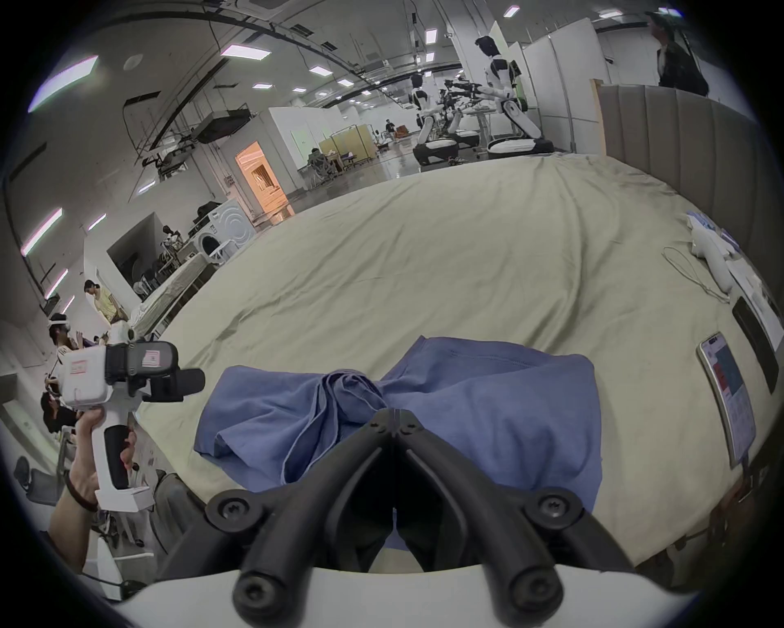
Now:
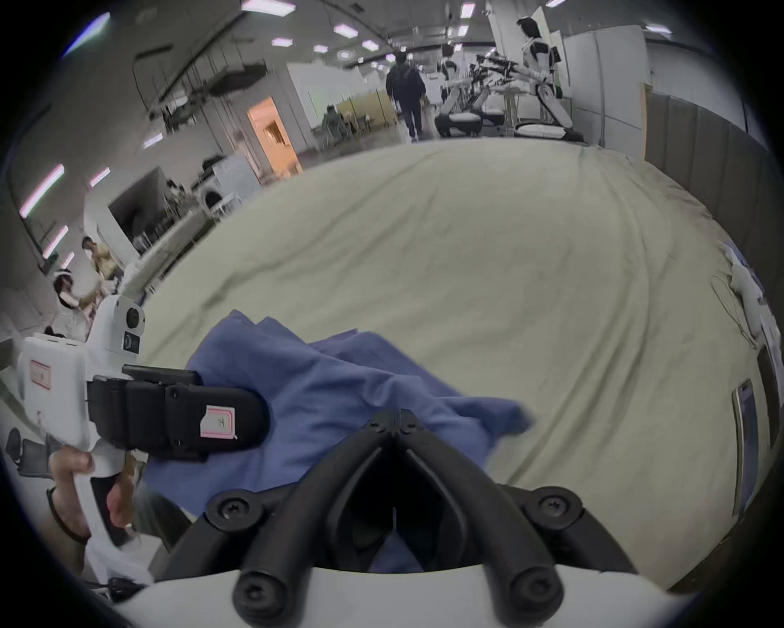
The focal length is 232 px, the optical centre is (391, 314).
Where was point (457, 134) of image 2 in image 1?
[435, 161]
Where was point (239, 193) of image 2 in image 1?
[235, 238]
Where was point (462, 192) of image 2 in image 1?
[423, 224]
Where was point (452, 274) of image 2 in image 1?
[409, 294]
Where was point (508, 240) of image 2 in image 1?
[456, 260]
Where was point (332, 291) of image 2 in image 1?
[320, 318]
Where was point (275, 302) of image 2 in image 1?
[277, 331]
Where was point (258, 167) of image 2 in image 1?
[250, 210]
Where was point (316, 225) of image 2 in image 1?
[306, 266]
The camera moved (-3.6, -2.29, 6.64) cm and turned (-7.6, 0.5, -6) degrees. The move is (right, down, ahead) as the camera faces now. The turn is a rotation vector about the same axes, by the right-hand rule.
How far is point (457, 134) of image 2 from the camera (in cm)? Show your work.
Match in image 1: (435, 161)
Lens distortion: too large to triangulate
Depth ≈ 274.9 cm
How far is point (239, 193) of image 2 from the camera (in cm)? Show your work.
Match in image 1: (235, 238)
Lens distortion: too large to triangulate
Depth ≈ 208.0 cm
